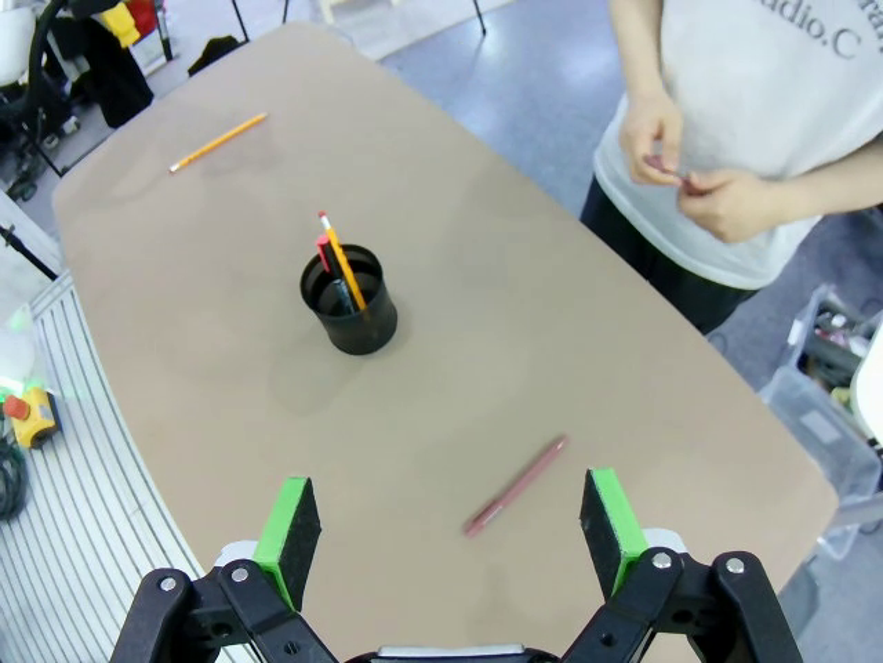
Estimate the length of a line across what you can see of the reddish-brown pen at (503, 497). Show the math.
True span ≈ 14.0 cm
Edges: (466, 534), (566, 438)
Span in pixels = √((566 - 466)² + (534 - 438)²) = 139 px
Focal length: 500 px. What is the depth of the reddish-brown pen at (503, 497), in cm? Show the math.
Distance from the camera = focal length · true span / span in pixels = 500 · 14.0 / 139 = 50.4 cm
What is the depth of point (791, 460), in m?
0.468
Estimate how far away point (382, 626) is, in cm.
44.0
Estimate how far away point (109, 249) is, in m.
0.638
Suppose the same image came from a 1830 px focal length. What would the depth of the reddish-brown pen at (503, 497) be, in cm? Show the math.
Distance from the camera = focal length · true span / span in pixels = 1830 · 14.0 / 139 = 184.3 cm
